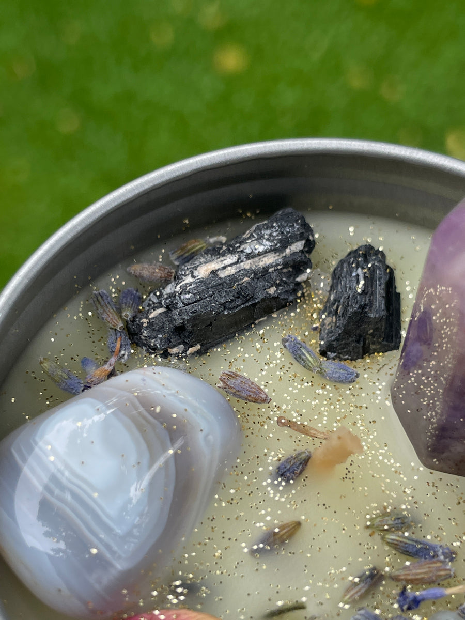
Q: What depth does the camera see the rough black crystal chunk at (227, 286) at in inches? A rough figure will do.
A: 4 inches.
